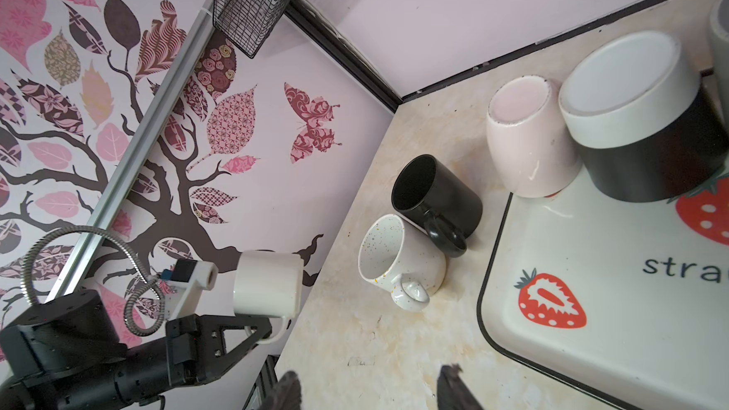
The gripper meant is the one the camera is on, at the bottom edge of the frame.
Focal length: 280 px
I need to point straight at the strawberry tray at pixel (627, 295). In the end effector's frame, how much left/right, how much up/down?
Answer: Go 211 mm to the right and 60 mm down.
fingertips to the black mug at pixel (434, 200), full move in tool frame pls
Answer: Measured from the fingertips in the gripper's frame, the black mug at pixel (434, 200) lies 84 mm to the right, 39 mm down and 246 mm forward.
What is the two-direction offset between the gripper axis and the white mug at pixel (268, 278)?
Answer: To line the gripper up with the white mug at pixel (268, 278) in its own frame, it should move 121 mm to the left and 131 mm down.
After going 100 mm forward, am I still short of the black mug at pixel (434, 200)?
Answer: yes
